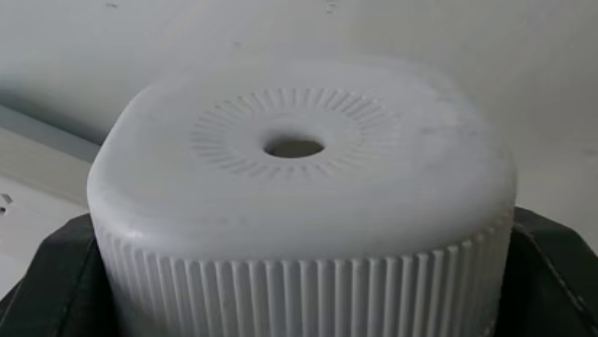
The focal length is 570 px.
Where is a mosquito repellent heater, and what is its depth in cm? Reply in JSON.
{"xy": [296, 247], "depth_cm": 6.2}
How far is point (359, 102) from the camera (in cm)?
8.7
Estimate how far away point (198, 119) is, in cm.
8.7
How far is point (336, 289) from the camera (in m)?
0.063
